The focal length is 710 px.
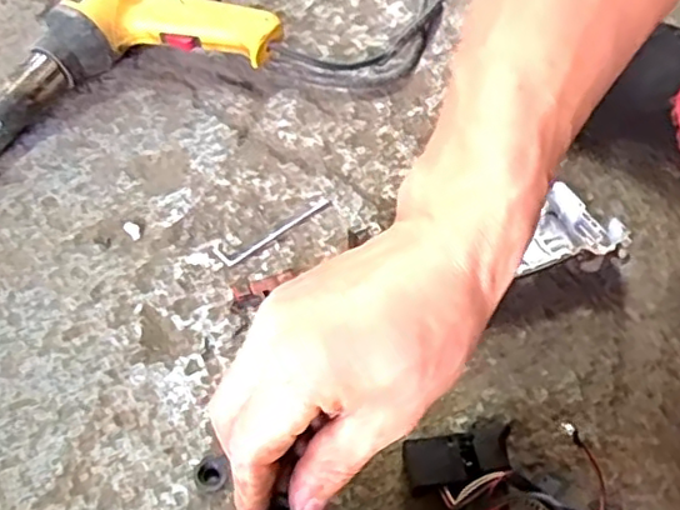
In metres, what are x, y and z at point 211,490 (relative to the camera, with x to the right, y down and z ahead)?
(-0.068, 0.124, 0.375)

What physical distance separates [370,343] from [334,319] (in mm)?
17

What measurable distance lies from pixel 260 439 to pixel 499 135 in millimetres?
155

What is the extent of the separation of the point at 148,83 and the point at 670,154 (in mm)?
405

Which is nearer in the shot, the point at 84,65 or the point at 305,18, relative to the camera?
the point at 84,65

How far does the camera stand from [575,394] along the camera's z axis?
16.32 inches

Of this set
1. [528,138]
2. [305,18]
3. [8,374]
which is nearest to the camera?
[528,138]

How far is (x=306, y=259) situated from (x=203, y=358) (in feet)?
0.32

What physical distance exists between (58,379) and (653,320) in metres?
0.36

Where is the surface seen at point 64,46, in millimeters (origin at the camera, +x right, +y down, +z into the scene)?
(-210, -158, 538)

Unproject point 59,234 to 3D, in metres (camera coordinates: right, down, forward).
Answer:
(-0.192, -0.014, 0.484)

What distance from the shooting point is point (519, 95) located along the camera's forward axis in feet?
0.95

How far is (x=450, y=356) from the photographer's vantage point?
0.29 meters

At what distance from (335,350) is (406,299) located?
0.04 meters

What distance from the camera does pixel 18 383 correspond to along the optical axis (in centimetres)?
41.6

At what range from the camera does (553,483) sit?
1.213 feet

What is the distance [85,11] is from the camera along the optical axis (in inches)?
21.60

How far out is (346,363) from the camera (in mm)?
271

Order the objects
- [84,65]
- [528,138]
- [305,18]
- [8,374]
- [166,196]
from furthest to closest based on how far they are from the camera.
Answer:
1. [305,18]
2. [84,65]
3. [166,196]
4. [8,374]
5. [528,138]

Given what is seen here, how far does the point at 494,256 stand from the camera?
294 millimetres

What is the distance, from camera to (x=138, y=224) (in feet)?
1.60

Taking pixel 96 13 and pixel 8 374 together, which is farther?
pixel 96 13

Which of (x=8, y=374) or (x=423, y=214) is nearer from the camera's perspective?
(x=423, y=214)
